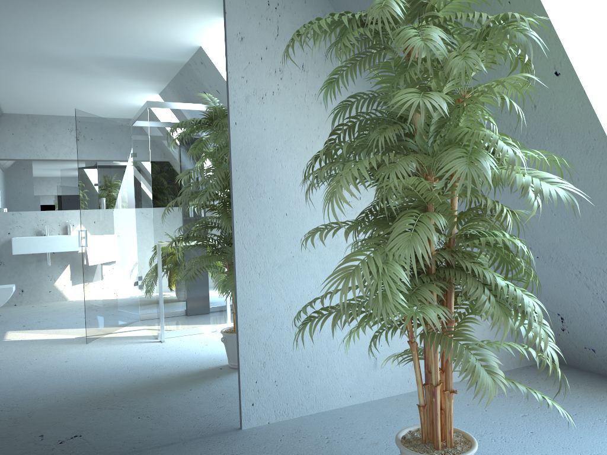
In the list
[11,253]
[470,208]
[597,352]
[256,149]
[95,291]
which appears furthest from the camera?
[597,352]

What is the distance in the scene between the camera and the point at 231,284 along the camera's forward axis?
264 cm

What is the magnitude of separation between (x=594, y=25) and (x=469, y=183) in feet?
3.99

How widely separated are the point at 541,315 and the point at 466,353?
0.25 metres

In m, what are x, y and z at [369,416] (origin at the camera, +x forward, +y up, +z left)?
(2.76, -0.99, -0.34)

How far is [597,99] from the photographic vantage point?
2.11m

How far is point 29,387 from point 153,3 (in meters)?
1.80

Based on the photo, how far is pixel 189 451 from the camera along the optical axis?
7.98 ft

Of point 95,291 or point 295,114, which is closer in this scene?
point 95,291

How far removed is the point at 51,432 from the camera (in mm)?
2288

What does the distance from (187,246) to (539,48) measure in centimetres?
176

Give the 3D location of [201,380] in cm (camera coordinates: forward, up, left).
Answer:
(258, -75, 50)

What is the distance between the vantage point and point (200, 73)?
2556mm

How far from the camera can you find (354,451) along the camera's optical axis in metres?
2.37

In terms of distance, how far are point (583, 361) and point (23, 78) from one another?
349cm

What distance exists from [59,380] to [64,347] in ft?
0.47

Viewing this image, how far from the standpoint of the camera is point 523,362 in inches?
138

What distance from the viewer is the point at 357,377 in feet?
9.67

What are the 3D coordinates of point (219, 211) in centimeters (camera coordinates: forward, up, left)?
(261, 8, 42)

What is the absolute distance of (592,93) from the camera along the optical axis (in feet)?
6.89

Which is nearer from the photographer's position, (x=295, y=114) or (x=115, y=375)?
(x=115, y=375)

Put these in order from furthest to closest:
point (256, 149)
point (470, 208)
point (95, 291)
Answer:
point (256, 149), point (95, 291), point (470, 208)

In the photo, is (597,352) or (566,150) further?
(597,352)
